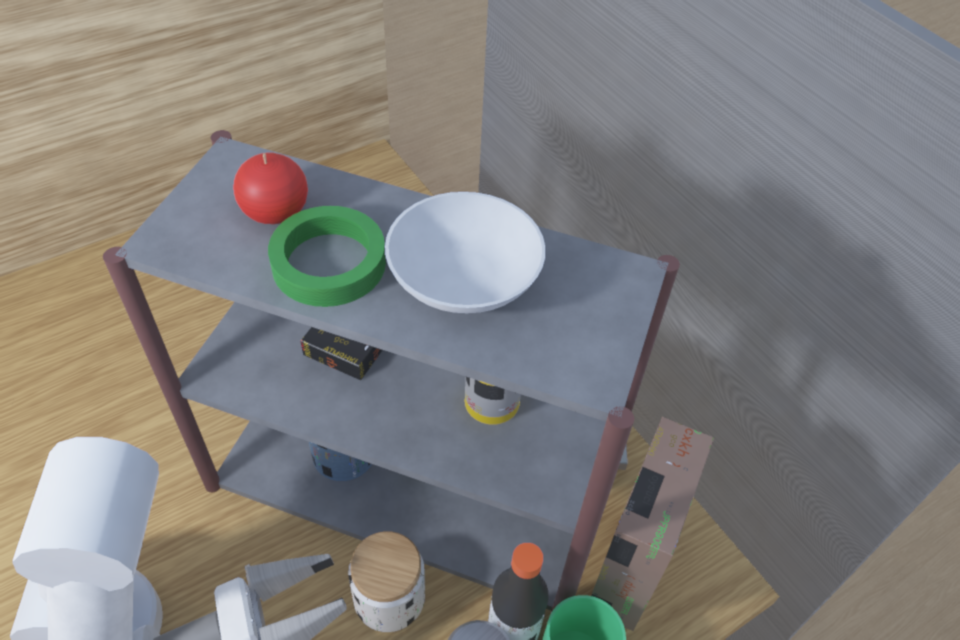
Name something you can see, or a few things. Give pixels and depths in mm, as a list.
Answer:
- bottle (520, 595): 863 mm
- box (652, 520): 871 mm

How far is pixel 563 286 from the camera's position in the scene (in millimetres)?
773

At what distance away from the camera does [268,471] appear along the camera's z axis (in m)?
1.120

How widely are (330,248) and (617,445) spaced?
32.0cm

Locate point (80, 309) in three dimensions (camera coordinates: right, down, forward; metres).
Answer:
(-0.613, -0.016, 1.296)

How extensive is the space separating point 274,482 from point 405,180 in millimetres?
627

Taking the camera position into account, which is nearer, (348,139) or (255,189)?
(255,189)

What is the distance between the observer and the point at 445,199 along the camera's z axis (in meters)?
0.789

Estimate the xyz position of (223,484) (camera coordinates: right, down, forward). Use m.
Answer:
(-0.336, 0.215, 1.106)

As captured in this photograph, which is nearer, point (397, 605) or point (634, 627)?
point (397, 605)

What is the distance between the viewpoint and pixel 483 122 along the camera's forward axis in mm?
1722

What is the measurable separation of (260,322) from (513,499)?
14.65 inches

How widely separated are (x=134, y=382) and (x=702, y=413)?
0.919 meters

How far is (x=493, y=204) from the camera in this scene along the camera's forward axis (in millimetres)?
790

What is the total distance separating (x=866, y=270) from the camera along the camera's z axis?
102.8 cm

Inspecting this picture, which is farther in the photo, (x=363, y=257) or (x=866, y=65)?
(x=866, y=65)

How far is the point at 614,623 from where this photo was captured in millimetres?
932

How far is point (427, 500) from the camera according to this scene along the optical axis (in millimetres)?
1103
